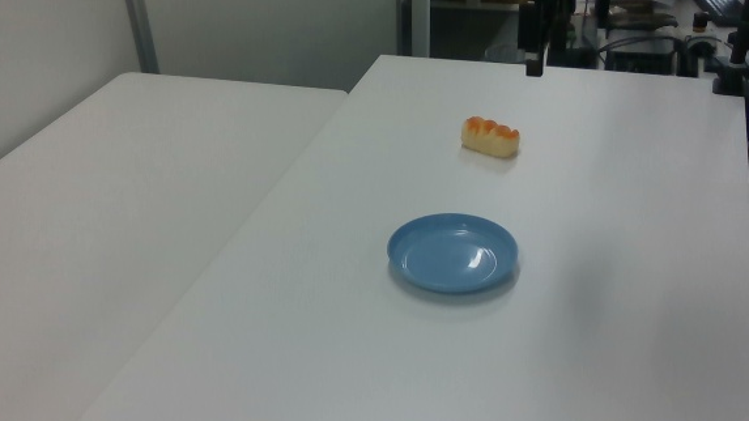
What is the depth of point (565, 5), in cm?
105.9
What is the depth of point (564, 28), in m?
1.104
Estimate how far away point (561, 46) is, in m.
1.121
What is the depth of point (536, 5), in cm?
99.5
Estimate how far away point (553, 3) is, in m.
1.027
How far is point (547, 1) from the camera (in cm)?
101.4
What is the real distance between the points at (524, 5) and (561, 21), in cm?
12.6
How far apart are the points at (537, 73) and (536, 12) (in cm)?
9.2
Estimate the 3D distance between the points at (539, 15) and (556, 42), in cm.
13.6
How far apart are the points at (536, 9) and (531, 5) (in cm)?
0.9
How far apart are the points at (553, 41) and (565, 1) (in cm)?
7.9
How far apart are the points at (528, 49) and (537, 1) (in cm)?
5.8
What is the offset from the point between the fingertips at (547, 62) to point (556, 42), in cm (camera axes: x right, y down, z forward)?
1.9, -3.4, 2.3
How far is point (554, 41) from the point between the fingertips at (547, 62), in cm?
4.6
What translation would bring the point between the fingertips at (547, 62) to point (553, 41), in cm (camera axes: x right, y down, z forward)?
1.6, -3.6, 2.4
